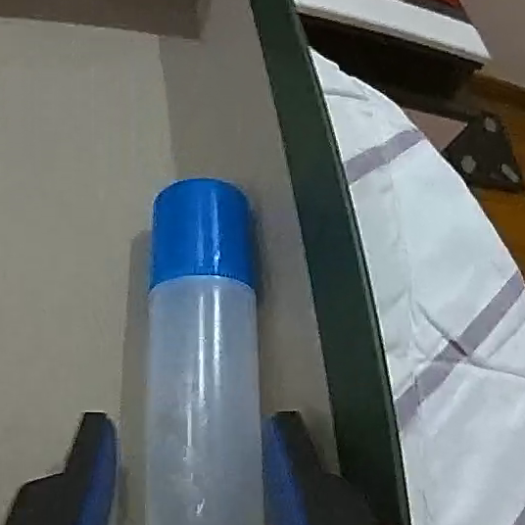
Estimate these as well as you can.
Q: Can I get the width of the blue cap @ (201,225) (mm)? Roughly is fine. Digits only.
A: 23
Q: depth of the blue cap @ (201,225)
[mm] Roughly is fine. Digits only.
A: 136
